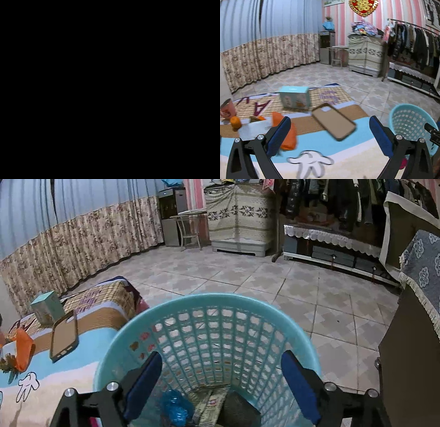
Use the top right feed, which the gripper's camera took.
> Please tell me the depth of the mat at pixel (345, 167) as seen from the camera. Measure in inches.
6.0 inches
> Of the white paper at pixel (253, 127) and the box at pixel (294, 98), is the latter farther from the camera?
yes
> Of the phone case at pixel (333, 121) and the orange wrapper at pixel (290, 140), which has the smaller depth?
the orange wrapper
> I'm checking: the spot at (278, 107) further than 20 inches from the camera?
no
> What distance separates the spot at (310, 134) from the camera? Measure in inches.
9.2 inches
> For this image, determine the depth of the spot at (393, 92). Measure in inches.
54.0 inches
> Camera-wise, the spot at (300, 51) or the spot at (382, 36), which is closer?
the spot at (382, 36)
